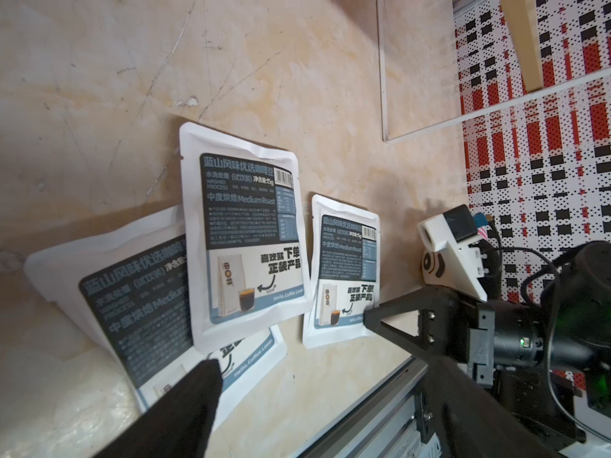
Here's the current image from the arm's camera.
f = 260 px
> camera image wise should i go up or down to be aiming at the white pouch seen at (241, 196)
Tell me briefly.
Looks like up.
> I need to line up with the white pouch seen at (241, 196). How far sideways? Answer in a sentence.
My estimate is 53 millimetres to the left.
> How far does the hand need to go straight ahead to be even with the white pouch seen at (241, 196)? Tell me briefly.
97 millimetres along the approach axis.
